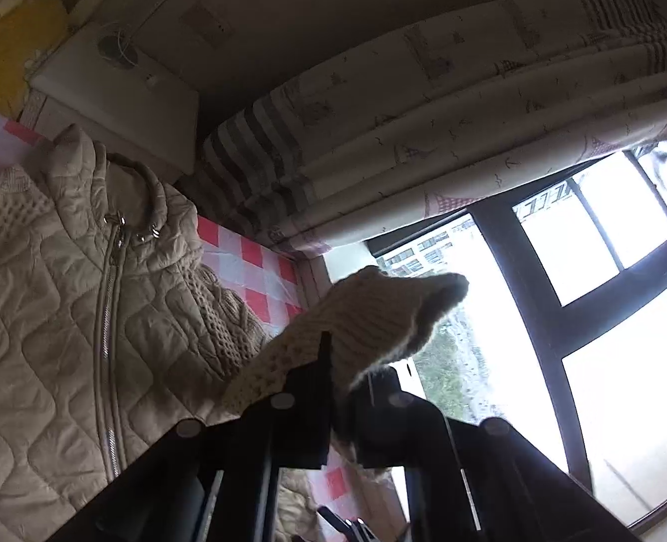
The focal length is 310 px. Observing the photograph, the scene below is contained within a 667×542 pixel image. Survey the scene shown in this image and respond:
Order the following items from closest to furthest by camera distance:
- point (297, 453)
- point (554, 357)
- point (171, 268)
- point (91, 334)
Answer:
point (297, 453) → point (91, 334) → point (171, 268) → point (554, 357)

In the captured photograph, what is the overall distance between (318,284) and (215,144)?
0.595 metres

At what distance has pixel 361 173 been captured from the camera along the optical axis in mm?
774

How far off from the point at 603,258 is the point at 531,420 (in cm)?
69.2

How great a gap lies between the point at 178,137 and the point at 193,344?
0.659m

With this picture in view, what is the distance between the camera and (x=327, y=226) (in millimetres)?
722

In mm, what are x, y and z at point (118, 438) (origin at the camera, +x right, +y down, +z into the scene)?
(-203, 158, 206)

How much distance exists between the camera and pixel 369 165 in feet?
2.516

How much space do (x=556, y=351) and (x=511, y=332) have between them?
0.673 ft

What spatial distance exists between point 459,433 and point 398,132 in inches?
31.57

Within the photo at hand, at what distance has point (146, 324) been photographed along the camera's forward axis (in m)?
0.300

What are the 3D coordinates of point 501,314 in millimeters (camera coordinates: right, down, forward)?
(634, 168, 1042)

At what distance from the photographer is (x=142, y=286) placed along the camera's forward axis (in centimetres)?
31.4

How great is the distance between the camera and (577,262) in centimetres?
93.7

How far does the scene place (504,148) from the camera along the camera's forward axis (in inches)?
24.08

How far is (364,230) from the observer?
2.340ft

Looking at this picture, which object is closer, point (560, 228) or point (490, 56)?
point (490, 56)

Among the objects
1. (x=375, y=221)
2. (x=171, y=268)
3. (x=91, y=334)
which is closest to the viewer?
(x=91, y=334)

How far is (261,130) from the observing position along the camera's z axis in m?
0.885

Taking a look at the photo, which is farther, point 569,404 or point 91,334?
point 569,404

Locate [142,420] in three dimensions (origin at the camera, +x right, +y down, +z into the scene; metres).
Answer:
(-0.192, 0.150, 0.240)

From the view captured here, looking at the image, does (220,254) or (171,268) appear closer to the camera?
(171,268)

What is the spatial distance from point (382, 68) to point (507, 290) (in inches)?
35.72
